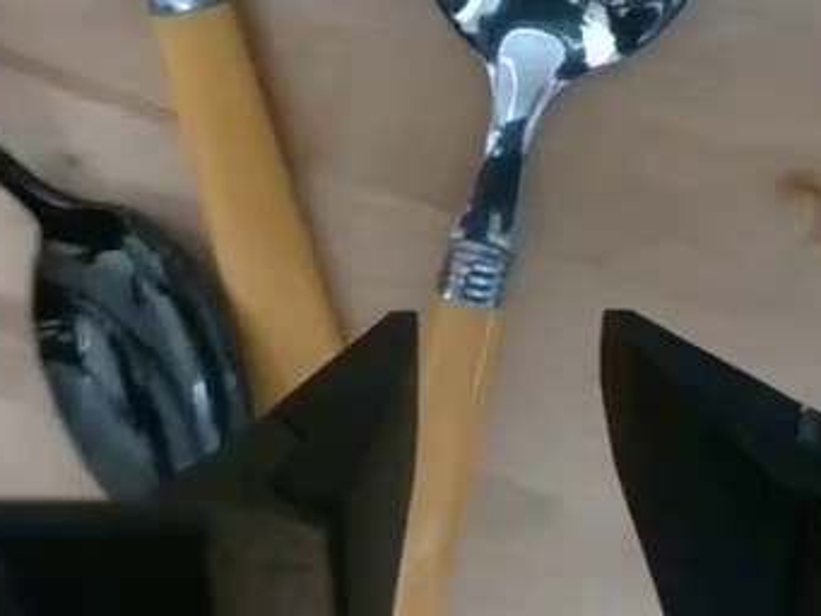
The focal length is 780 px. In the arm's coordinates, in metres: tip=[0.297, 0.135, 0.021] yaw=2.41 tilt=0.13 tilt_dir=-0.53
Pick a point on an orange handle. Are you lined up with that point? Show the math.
Orange handle: pixel (249, 205)
Going straight down, the gripper lands at: (513, 267)
Offset right in the picture ≈ -0.045 m
Offset up in the picture ≈ 0.009 m
Picture right, in the arm's axes = (cos(yaw), sin(yaw)) = (cos(2.41), sin(2.41)) = (-0.744, 0.668)
Picture up, in the arm's axes = (-sin(yaw), cos(yaw)) = (-0.668, -0.744)
Move = offset right × picture right + offset up × picture up = -0.045 × (-0.744, 0.668) + 0.009 × (-0.668, -0.744) = (0.027, -0.037) m
Goal = tip + move = (0.297, 0.135) + (0.027, -0.037) = (0.324, 0.098) m
Distance to move = √(0.027² + (-0.037)²) = 0.046 m
Lined up (within 0.02 m)? 0.046 ≥ 0.02, so no
